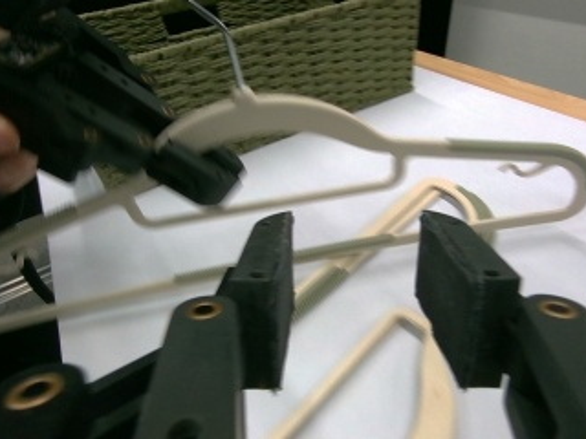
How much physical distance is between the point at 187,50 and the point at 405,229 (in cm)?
24.1

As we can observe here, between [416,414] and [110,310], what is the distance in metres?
0.21

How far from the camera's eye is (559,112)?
1.440ft

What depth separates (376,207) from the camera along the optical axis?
1.071 ft

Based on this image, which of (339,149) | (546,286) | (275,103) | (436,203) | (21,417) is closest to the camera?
(21,417)

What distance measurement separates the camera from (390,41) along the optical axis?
17.42 inches

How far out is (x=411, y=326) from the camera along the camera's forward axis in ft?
0.76

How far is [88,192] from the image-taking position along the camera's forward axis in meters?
0.41

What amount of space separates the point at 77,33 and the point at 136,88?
0.03m

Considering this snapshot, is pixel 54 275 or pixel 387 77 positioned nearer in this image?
pixel 54 275

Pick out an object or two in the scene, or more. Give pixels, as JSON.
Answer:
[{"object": "lifted hanger", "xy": [348, 125]}]

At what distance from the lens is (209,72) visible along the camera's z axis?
1.209ft

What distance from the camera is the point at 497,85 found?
1.671ft

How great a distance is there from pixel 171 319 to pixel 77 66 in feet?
0.54

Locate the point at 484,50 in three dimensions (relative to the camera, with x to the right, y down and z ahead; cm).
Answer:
(73.0, -64.7, 145.8)

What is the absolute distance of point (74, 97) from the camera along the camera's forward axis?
6.86 inches

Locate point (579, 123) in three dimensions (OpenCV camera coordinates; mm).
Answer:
(291, -98, 380)

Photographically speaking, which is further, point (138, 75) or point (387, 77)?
point (387, 77)
